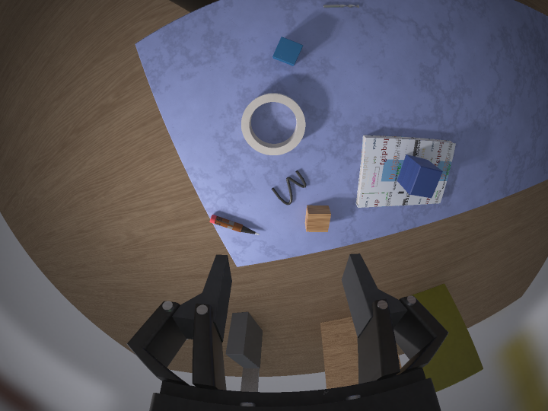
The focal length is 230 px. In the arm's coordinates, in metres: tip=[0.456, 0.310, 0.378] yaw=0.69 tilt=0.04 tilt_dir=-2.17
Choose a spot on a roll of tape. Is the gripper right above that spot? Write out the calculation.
Roll of tape: at (269, 146)
Going straight down, the gripper lands at: (283, 130)
Error right in the image ≈ -0.024 m
Error up in the image ≈ -0.023 m
Image right, in the arm's axes = (cos(yaw), sin(yaw)) = (cos(0.69), sin(0.69)) = (0.771, 0.637)
Image up, in the arm's axes = (-sin(yaw), cos(yaw)) = (-0.637, 0.771)
Move = error right × image right + error up × image up = -0.024 × (0.771, 0.637) + (-0.023) × (-0.637, 0.771) = (-0.004, -0.033) m
Target = tip + move = (0.456, 0.310) + (-0.004, -0.033) = (0.452, 0.277) m
Distance to move = √((-0.004)² + (-0.033)²) = 0.033 m
Lined up (within 0.02 m)? 0.033 ≥ 0.02, so no
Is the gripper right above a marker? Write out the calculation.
Marker: at (230, 224)
Going straight down, the gripper lands at: (283, 130)
Error right in the image ≈ -0.103 m
Error up in the image ≈ -0.190 m
Image right, in the arm's axes = (cos(yaw), sin(yaw)) = (cos(0.69), sin(0.69)) = (0.771, 0.637)
Image up, in the arm's axes = (-sin(yaw), cos(yaw)) = (-0.637, 0.771)
Move = error right × image right + error up × image up = -0.103 × (0.771, 0.637) + (-0.190) × (-0.637, 0.771) = (0.042, -0.212) m
Target = tip + move = (0.456, 0.310) + (0.042, -0.212) = (0.498, 0.098) m
Distance to move = √(0.042² + (-0.212)²) = 0.216 m
Lined up (within 0.02 m)? 0.216 ≥ 0.02, so no
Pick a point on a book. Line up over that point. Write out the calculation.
Book: at (389, 165)
Going straight down, the gripper lands at: (283, 130)
Error right in the image ≈ 0.196 m
Error up in the image ≈ -0.047 m
Image right, in the arm's axes = (cos(yaw), sin(yaw)) = (cos(0.69), sin(0.69)) = (0.771, 0.637)
Image up, in the arm's axes = (-sin(yaw), cos(yaw)) = (-0.637, 0.771)
Move = error right × image right + error up × image up = 0.196 × (0.771, 0.637) + (-0.047) × (-0.637, 0.771) = (0.181, 0.089) m
Target = tip + move = (0.456, 0.310) + (0.181, 0.089) = (0.637, 0.399) m
Distance to move = √(0.181² + 0.089²) = 0.202 m
Lined up to begin with (within 0.02 m)? 0.202 ≥ 0.02, so no
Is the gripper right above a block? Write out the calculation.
Block: at (317, 218)
Going straight down, the gripper lands at: (283, 130)
Error right in the image ≈ 0.070 m
Error up in the image ≈ -0.159 m
Image right, in the arm's axes = (cos(yaw), sin(yaw)) = (cos(0.69), sin(0.69)) = (0.771, 0.637)
Image up, in the arm's axes = (-sin(yaw), cos(yaw)) = (-0.637, 0.771)
Move = error right × image right + error up × image up = 0.070 × (0.771, 0.637) + (-0.159) × (-0.637, 0.771) = (0.155, -0.078) m
Target = tip + move = (0.456, 0.310) + (0.155, -0.078) = (0.611, 0.232) m
Distance to move = √(0.155² + (-0.078)²) = 0.174 m
Lined up (within 0.02 m)? 0.174 ≥ 0.02, so no
